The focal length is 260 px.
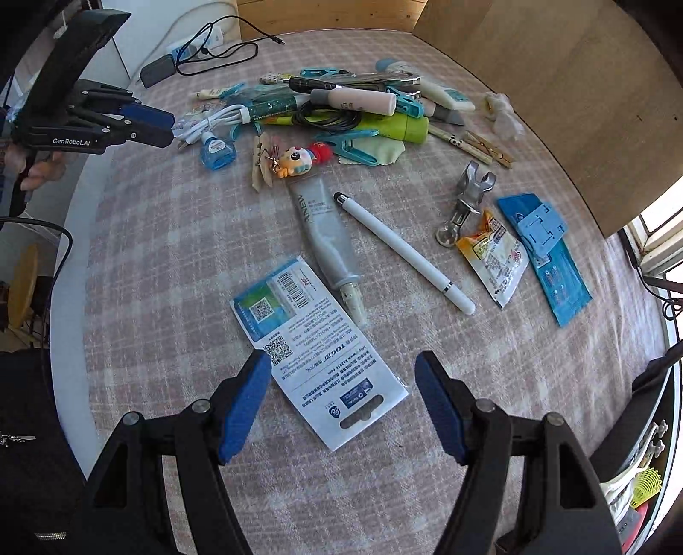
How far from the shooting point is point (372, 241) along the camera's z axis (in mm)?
173

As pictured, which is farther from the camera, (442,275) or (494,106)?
(494,106)

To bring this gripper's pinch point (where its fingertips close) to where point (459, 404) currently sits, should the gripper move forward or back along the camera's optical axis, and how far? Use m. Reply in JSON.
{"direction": "back", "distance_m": 0.056}

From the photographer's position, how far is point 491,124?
23.8 centimetres

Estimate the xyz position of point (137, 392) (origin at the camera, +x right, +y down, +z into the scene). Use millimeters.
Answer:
(-142, 75, 129)

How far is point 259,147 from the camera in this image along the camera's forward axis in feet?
0.620

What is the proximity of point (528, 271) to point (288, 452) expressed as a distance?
0.213 metres

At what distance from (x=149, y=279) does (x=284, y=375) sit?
12.5 cm

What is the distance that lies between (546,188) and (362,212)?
21.9 centimetres

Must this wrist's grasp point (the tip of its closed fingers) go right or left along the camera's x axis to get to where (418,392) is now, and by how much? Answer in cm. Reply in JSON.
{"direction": "right", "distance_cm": 4.3}

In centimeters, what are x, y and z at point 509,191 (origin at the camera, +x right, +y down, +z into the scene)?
(15.6, -8.7, 19.9)

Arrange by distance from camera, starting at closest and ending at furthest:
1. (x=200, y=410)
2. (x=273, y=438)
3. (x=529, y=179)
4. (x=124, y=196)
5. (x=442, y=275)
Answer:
(x=200, y=410), (x=273, y=438), (x=442, y=275), (x=124, y=196), (x=529, y=179)

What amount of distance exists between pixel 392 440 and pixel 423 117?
0.243 meters

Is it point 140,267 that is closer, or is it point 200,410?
point 200,410

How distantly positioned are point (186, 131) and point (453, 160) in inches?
10.56

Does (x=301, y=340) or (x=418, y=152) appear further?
(x=418, y=152)

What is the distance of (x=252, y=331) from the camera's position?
0.473 feet

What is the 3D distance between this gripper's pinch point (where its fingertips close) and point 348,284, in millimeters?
43

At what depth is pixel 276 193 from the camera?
0.601ft

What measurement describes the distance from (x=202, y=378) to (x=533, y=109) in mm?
474

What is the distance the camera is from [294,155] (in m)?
0.171

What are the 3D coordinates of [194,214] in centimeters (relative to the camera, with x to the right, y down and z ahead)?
(-11.5, -5.4, 17.6)

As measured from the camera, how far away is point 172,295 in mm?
154

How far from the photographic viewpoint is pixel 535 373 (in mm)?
145

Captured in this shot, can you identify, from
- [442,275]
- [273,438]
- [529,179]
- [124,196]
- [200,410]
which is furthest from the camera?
[529,179]

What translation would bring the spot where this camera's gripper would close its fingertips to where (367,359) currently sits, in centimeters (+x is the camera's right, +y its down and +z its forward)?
(1.3, 0.4, 1.0)

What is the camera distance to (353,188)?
0.187 m
